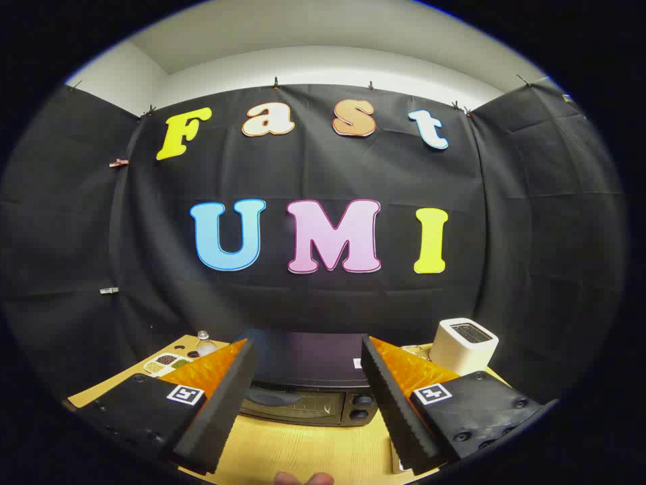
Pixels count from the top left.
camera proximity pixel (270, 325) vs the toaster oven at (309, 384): the toaster oven at (309, 384)
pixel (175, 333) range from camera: 769 mm
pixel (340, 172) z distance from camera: 838 mm
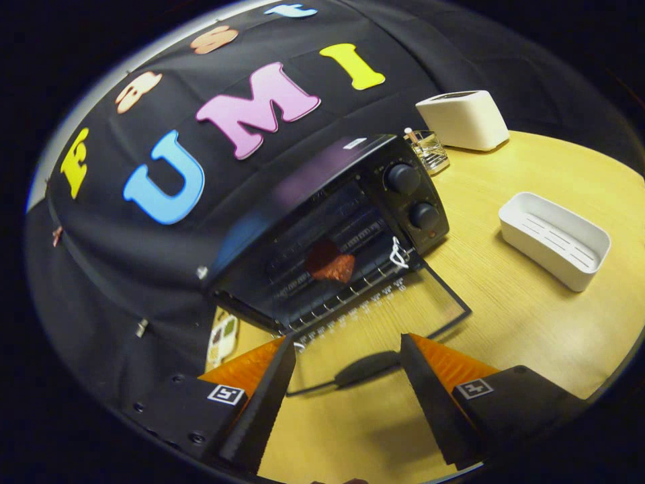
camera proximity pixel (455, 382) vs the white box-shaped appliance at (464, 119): pixel (455, 382)
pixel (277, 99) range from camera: 582 mm
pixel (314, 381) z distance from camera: 261 mm
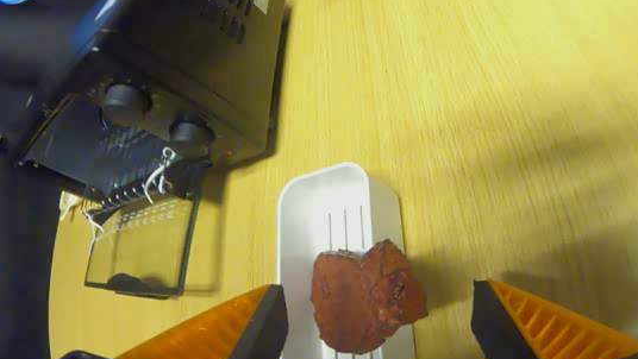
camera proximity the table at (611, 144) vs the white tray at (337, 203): the table
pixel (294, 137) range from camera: 362 mm
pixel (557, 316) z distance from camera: 104 mm
